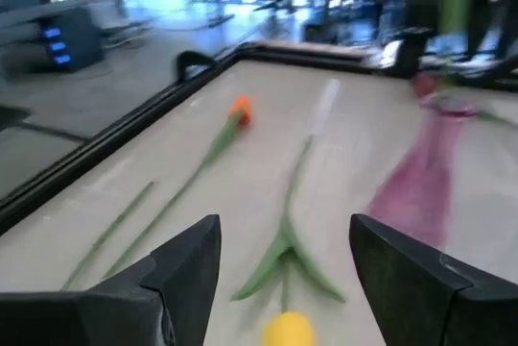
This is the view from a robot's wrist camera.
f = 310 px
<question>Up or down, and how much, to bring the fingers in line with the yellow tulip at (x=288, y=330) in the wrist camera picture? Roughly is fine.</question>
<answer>11 centimetres down</answer>
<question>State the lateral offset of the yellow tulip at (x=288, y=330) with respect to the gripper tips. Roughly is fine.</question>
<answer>1 centimetre to the right</answer>
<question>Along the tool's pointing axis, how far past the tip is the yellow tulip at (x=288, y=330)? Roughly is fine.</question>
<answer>approx. 6 centimetres</answer>
